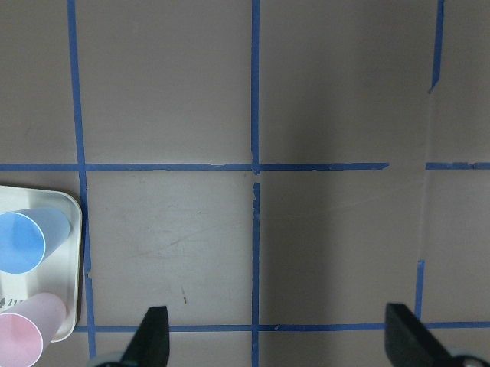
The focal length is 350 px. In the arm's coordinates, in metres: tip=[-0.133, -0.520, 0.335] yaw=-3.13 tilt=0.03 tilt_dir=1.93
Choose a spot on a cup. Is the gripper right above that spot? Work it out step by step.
Cup: pixel (34, 245)
Where the gripper would land: (253, 193)
Error right in the picture ≈ -0.298 m
Error up in the picture ≈ -0.065 m
Picture right, in the arm's axes = (cos(yaw), sin(yaw)) = (cos(-3.13), sin(-3.13)) = (-1.000, -0.012)
Picture up, in the arm's axes = (-sin(yaw), cos(yaw)) = (0.012, -1.000)
Move = error right * picture right + error up * picture up = -0.298 * (-1.000, -0.012) + (-0.065) * (0.012, -1.000) = (0.297, 0.069) m
New position = tip + move = (-0.133, -0.520) + (0.297, 0.069) = (0.164, -0.451) m
Distance to move = sqrt(0.297^2 + 0.069^2) = 0.305 m
Lined up (within 0.02 m)? 0.305 >= 0.02, so no
